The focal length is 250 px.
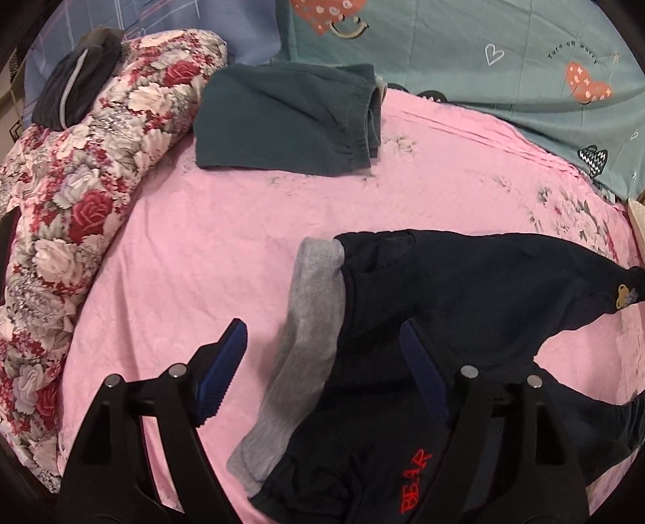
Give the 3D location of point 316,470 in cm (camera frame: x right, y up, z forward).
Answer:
(-0.4, -13.6, 11.6)

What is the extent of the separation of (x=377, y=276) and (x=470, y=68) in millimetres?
484

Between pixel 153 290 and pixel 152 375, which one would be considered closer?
pixel 152 375

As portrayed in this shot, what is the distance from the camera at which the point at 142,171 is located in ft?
0.910

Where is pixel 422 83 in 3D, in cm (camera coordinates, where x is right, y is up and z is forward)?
(20.6, 35.6, 38.7)

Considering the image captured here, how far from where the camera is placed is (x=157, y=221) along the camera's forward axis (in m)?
0.270

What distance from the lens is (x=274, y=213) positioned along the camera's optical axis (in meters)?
0.272

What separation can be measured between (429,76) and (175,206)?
51.7 cm

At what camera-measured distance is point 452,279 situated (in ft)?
0.621

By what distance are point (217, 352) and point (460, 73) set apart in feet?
1.888

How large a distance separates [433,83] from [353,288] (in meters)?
0.467

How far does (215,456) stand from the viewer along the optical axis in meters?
0.139

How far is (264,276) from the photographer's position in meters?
0.232

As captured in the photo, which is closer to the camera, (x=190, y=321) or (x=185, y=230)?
(x=190, y=321)

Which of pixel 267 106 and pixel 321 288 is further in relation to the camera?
pixel 267 106

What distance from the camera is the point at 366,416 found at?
0.139 m

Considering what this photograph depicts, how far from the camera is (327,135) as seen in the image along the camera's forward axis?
0.869 feet
